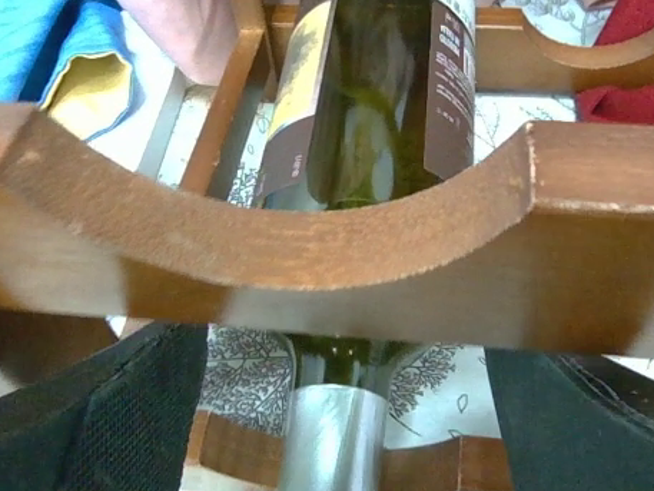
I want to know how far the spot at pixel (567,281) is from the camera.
around 0.084 metres

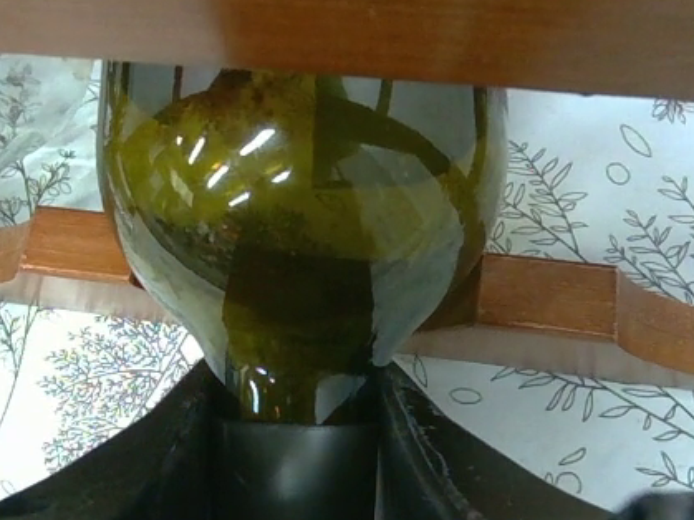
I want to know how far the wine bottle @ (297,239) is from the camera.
around 0.104 metres

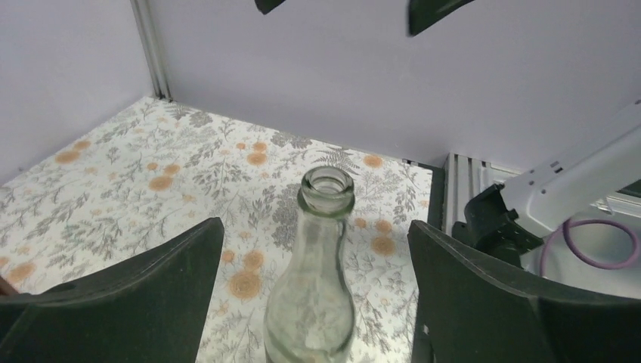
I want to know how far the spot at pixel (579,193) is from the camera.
around 0.336 metres

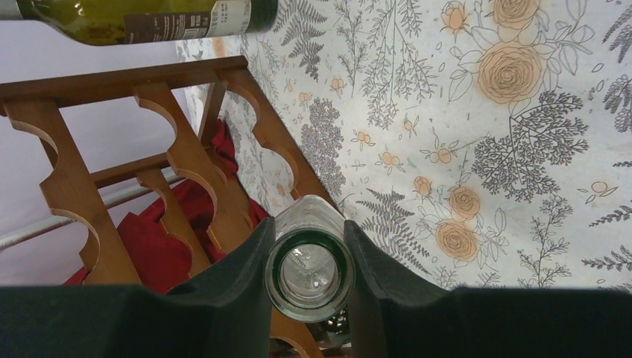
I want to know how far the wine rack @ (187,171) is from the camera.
around 0.337 metres

